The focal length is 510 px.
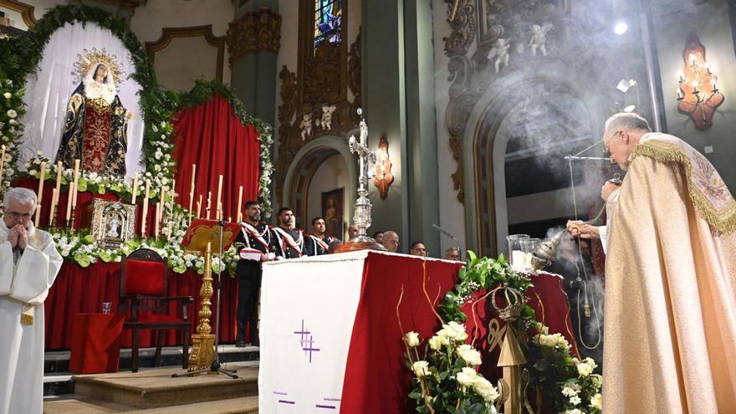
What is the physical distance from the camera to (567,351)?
283 cm

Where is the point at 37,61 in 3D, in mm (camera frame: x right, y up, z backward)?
(-4425, 1947, -6887)

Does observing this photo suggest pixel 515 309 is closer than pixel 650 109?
Yes

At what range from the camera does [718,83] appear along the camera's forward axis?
18.5 ft

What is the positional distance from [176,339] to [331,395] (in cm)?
427

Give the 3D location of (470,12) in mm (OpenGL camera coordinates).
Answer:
(1650, 3124, -8289)

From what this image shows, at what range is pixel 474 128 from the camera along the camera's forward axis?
316 inches

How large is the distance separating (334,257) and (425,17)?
7.18 meters

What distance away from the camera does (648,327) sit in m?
1.96

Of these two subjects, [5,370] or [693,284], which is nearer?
[693,284]

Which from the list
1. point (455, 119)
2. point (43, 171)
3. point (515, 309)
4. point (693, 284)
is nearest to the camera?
point (693, 284)

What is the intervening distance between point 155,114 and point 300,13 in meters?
4.90

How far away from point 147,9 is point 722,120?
41.8 ft

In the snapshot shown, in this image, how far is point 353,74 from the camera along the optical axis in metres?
9.80

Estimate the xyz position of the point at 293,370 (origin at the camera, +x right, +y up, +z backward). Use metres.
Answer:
(-0.38, -0.84, -2.64)

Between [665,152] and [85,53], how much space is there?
7.63 m

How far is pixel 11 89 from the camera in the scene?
6.44 m

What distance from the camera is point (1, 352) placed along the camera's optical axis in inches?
120

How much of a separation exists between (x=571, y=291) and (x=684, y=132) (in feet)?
7.13

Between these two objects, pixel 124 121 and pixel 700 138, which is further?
pixel 124 121

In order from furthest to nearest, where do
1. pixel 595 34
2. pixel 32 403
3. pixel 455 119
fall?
pixel 455 119, pixel 595 34, pixel 32 403

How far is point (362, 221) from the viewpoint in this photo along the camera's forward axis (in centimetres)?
297

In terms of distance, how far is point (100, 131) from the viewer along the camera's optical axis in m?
7.14
